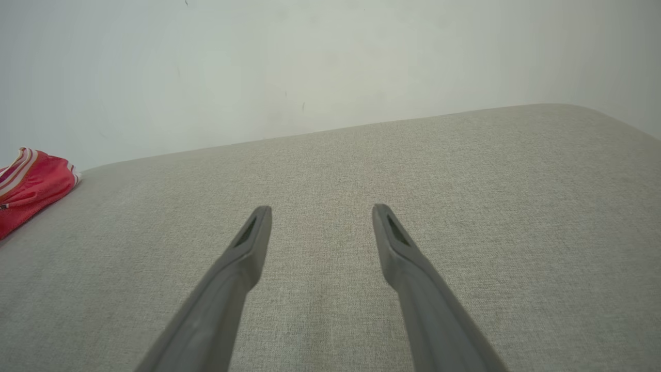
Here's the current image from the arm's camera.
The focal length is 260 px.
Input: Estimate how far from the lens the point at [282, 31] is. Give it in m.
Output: about 0.519m
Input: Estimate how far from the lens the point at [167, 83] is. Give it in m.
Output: about 0.596m
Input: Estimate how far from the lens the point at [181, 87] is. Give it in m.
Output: about 0.599m
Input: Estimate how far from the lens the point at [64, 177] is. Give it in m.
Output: about 0.419m
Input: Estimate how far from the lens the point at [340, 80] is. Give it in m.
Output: about 0.569m
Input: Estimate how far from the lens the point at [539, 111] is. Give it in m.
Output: about 0.381m
